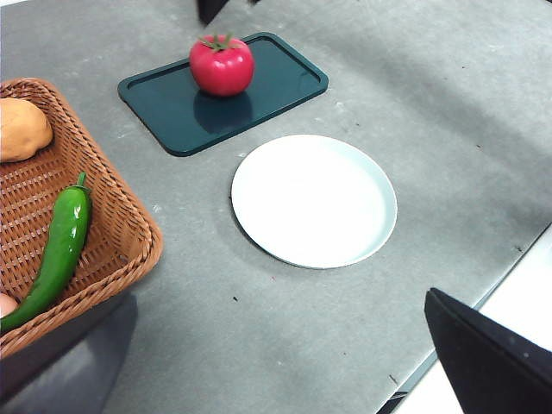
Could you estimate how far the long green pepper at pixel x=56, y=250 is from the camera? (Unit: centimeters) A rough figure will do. I'd estimate 35 cm.
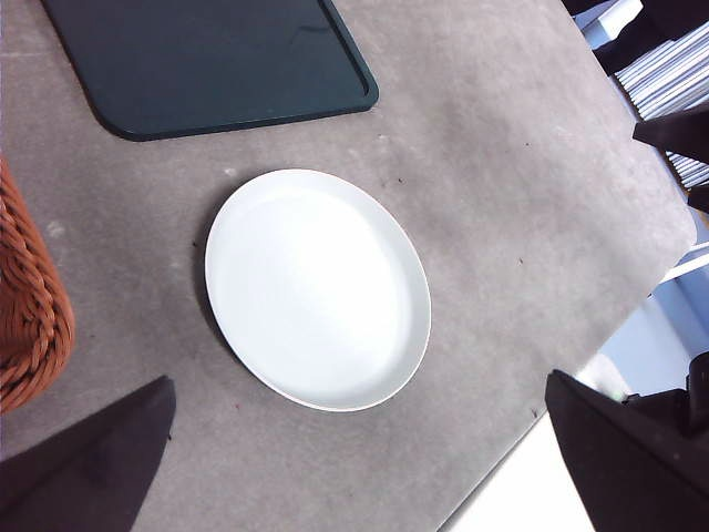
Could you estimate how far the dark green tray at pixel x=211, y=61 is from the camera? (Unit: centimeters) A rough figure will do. I'd estimate 40 cm.
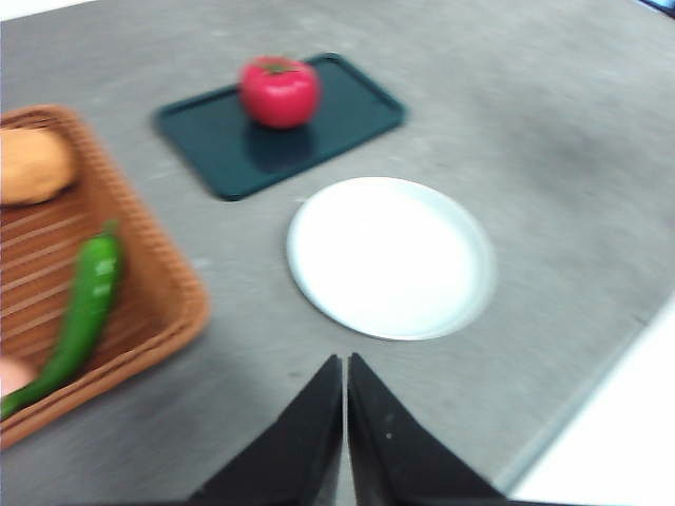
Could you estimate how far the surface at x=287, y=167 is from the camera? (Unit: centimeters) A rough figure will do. I'd estimate 51 cm.
